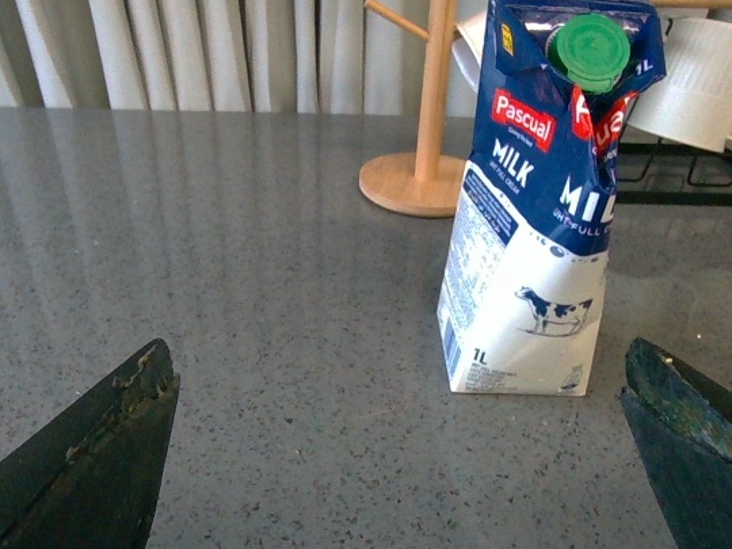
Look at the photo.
(1) Which of the wooden mug tree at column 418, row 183 or the green cap at column 590, row 49 does not have the other one to its right, from the camera's view?
Solution: the green cap
(2) If you cut the picture in two and binned the half without the green cap at column 590, row 49, which half, left or right, did you bin?
Solution: left
(3) In a 180-degree rotated copy of this photo, is the gripper to the left of the wooden mug tree?
Solution: no
(4) Rebuilding this photo as paper cutout layers, should the green cap at column 590, row 49 be placed in front of the wooden mug tree?
Solution: yes
